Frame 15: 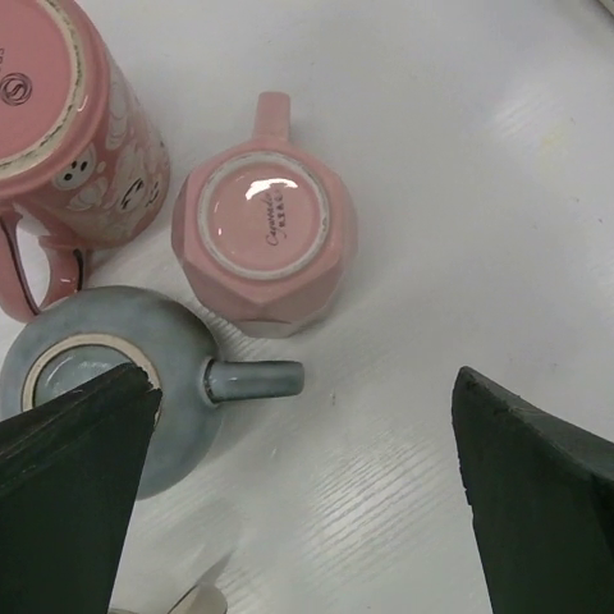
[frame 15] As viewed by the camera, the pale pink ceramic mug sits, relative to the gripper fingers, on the left.
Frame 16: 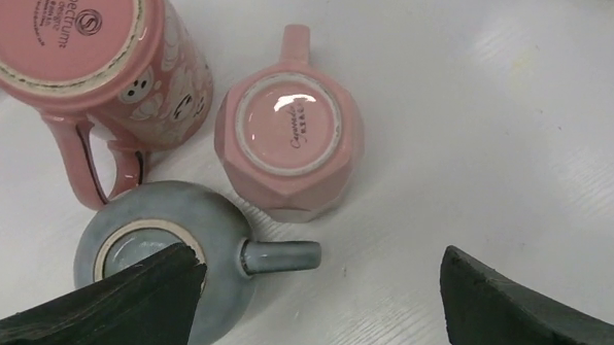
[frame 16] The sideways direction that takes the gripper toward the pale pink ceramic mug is left.
